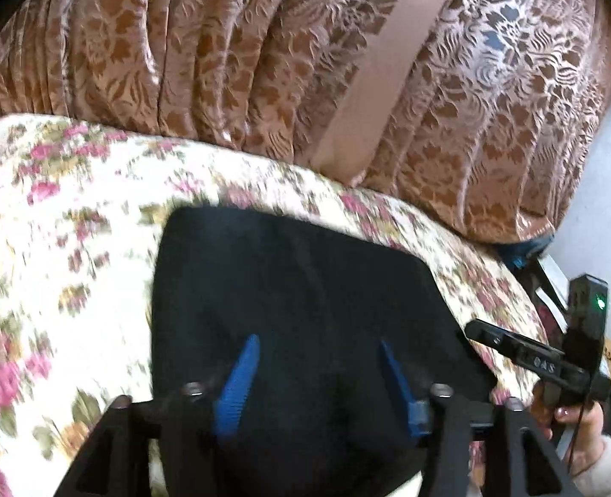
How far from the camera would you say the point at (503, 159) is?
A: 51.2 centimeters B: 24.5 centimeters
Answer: A
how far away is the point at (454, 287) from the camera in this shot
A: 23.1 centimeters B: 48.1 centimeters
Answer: B
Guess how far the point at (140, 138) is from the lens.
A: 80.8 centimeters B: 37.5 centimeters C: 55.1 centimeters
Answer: B
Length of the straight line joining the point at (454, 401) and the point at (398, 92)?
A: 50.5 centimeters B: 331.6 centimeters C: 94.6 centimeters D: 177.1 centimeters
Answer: A
